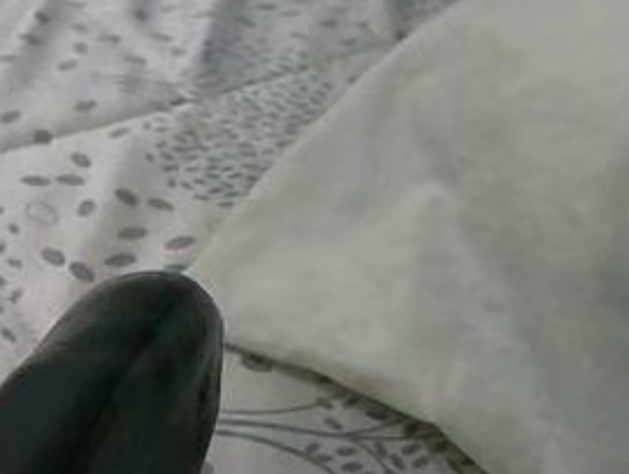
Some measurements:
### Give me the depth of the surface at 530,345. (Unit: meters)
about 0.224 meters

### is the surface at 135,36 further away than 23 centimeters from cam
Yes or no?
yes

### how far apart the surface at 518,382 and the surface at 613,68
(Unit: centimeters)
about 8.0 centimeters

